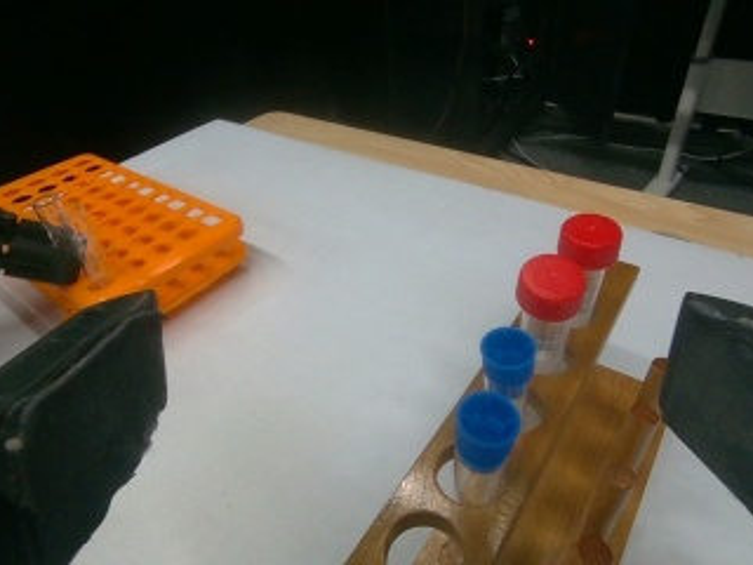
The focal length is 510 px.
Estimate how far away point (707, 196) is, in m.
1.560
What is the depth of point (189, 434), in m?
0.287
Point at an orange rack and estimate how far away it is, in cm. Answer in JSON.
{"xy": [168, 236], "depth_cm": 37.0}
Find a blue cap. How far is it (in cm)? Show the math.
Position in the image: (490, 424)
Edge pixels: (488, 391), (488, 472)
Size in the image = 472 − 391 = 81 px
True size ≈ 2.0 cm
Distance from the camera = focal length × true size / size in the image = 510 × 2.0 / 81 = 12.6 cm
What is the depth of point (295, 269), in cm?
40.1
